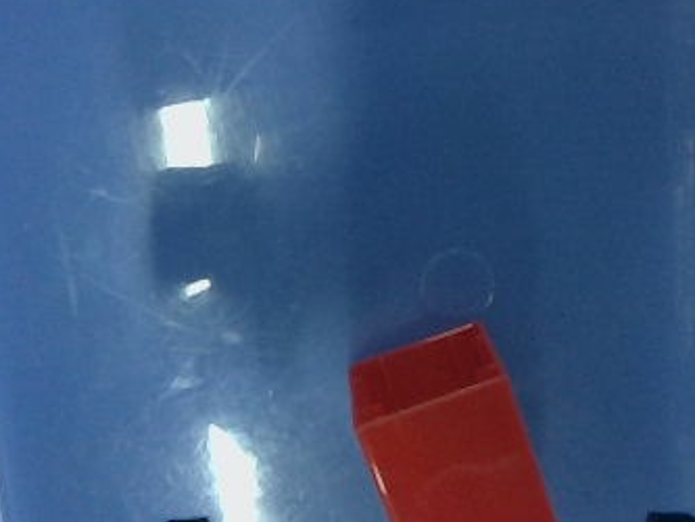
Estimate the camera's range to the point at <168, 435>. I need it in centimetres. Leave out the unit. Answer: 21.3
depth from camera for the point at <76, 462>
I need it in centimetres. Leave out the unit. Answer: 21.4
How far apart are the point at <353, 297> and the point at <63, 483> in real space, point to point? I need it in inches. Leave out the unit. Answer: 3.0
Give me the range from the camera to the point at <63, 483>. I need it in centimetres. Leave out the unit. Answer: 21.5
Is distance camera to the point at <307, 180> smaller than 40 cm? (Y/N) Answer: Y
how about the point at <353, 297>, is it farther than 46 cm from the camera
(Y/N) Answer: N
